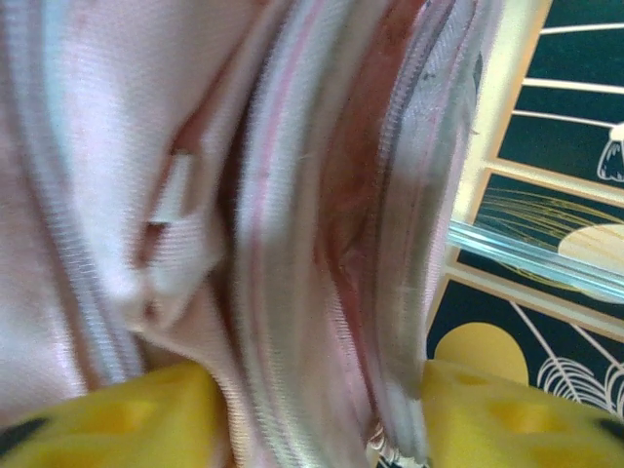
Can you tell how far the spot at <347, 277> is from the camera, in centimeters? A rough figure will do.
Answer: I'd say 9 cm.
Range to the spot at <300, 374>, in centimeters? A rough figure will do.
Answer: 8 cm, roughly.
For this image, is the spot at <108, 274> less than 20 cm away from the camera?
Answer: Yes
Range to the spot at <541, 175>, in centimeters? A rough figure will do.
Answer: I'd say 62 cm.
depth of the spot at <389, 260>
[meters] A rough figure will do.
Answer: It's about 0.08 m away.
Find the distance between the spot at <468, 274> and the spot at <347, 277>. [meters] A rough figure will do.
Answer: They're about 0.84 m apart.
